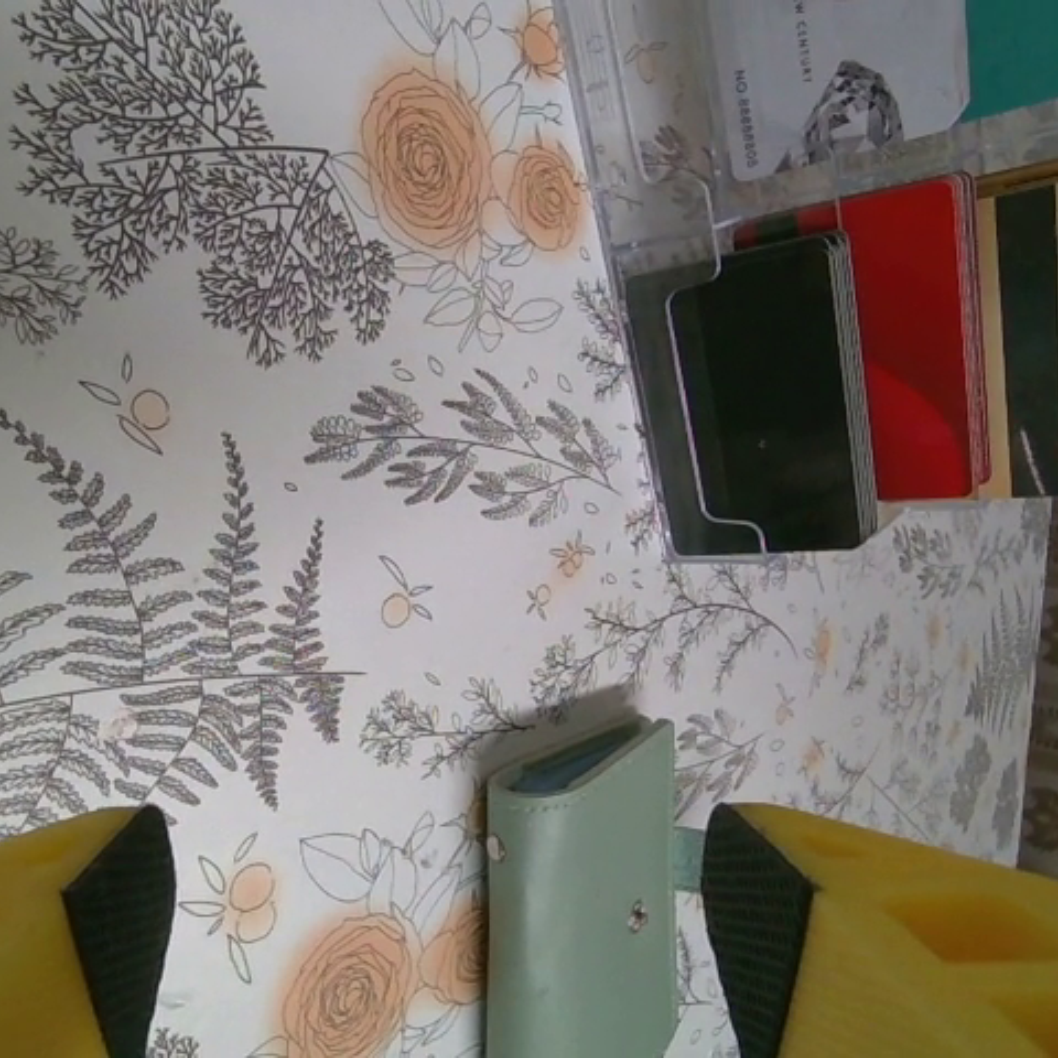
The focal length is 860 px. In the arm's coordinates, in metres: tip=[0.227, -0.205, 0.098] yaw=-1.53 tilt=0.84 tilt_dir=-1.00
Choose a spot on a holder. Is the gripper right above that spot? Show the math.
Holder: at (580, 926)
Going straight down, the gripper lands at: (113, 703)
Gap right in the picture ≈ 0.112 m
Gap up in the picture ≈ -0.078 m
Picture right, in the arm's axes = (cos(yaw), sin(yaw)) = (cos(-1.53), sin(-1.53)) = (0.041, -0.999)
Picture up, in the arm's axes = (-sin(yaw), cos(yaw)) = (0.999, 0.041)
Move = gap right × picture right + gap up × picture up = 0.112 × (0.041, -0.999) + (-0.078) × (0.999, 0.041) = (-0.073, -0.115) m
New position = tip + move = (0.227, -0.205) + (-0.073, -0.115) = (0.154, -0.320) m
Distance to move = √((-0.073)² + (-0.115)²) = 0.136 m
Lined up (within 0.02 m)? 0.136 ≥ 0.02, so no
